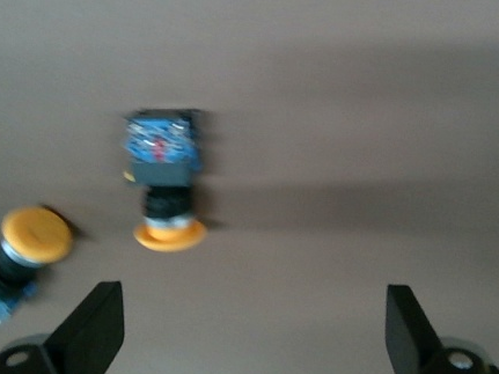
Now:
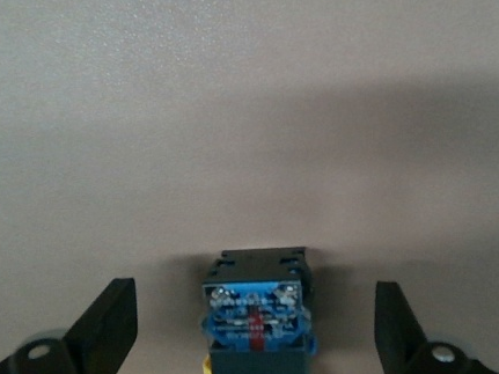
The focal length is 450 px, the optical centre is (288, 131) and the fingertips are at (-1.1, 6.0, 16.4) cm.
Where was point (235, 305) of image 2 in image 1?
[145, 134]
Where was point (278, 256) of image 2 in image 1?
[176, 112]
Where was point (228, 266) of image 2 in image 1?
[144, 115]
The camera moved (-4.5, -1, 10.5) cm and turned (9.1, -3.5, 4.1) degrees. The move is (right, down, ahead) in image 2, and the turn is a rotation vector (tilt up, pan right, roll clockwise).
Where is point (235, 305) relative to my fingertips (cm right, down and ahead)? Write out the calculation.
Same point in image 1: (145, 134)
Lens distortion: small
With the camera's turn undone = (145, 134) rotated by (-9.1, 3.5, -4.1) degrees = (176, 215)
Shift in y = 215 - 305 = -90 px
Pixels from centre = 215 - 131 = 84 px
Depth = (focal length × move down - pixels from centre × move ahead) / shift = (450 × (-1) - 84 × 10.5) / (-90) = (-450 - 882) / (-90) = -1332 / (-90) = 14.8 cm
Right of the camera = (x - centre x) × depth / focal length = (235 - 288) × 14.8 / 450 = -1.7 cm
Down from the camera = (y - centre y) × depth / focal length = (305 - 131) × 14.8 / 450 = 5.7 cm
Offset = (right, down, depth) - fingertips = (-1.7, 5.7, 14.8) - (-1.1, 6.0, 16.4) = (-0.6, -0.3, -1.6) cm
Between the fingers? yes
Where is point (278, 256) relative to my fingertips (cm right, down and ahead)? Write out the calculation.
Same point in image 1: (176, 112)
Lens distortion: small
With the camera's turn undone = (176, 112) rotated by (-9.1, 3.5, -4.1) degrees = (206, 191)
Shift in x = 206 - 278 = -72 px
Pixels from centre = 206 - 288 = -82 px
Depth = (focal length × move right - pixels from centre × move ahead) / shift = (450 × (-4.5) - (-82) × 10.5) / (-72) = (-2025 - (-861)) / (-72) = -1164 / (-72) = 16.2 cm
Right of the camera = (x - centre x) × depth / focal length = (278 - 288) × 16.2 / 450 = -0.4 cm
Down from the camera = (y - centre y) × depth / focal length = (256 - 131) × 16.2 / 450 = 4.5 cm
Offset = (right, down, depth) - fingertips = (-0.4, 4.5, 16.2) - (-1.1, 6.0, 16.4) = (0.7, -1.5, -0.2) cm
Between the fingers? maybe
